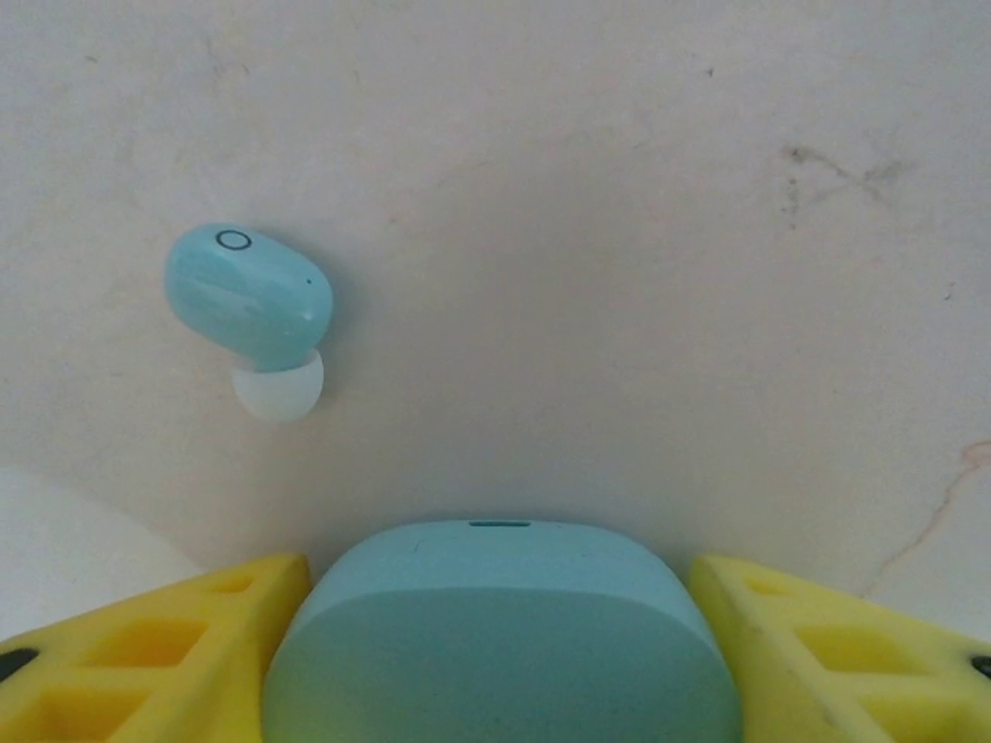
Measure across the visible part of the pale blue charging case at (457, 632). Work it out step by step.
Real size ≈ 5.0 cm
Endpoints: (288, 632), (708, 632)
Apparent size = 708 - 288 = 420 px
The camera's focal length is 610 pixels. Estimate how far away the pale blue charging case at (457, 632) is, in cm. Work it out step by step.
Depth = focal length × real size / apparent size = 610 × 5.0 / 420 = 7.3 cm
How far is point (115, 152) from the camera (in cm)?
8.5
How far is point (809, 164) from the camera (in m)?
0.081
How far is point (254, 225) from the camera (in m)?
0.086
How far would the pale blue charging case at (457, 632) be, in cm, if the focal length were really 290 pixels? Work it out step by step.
Depth = focal length × real size / apparent size = 290 × 5.0 / 420 = 3.5 cm
